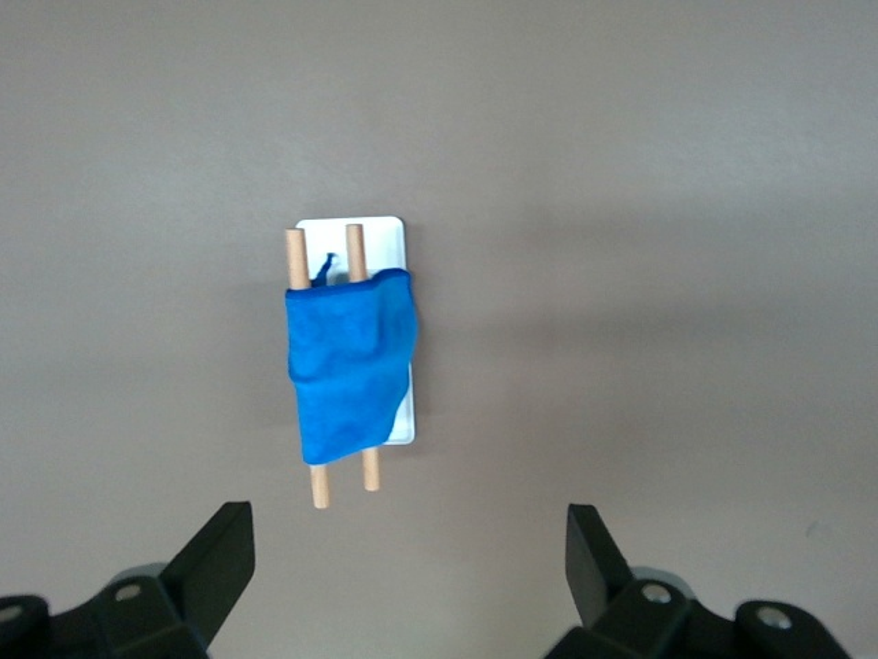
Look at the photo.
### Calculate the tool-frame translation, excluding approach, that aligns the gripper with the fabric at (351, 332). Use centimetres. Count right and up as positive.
-6.5, 4.0

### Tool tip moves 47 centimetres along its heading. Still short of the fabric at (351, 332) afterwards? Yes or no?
no

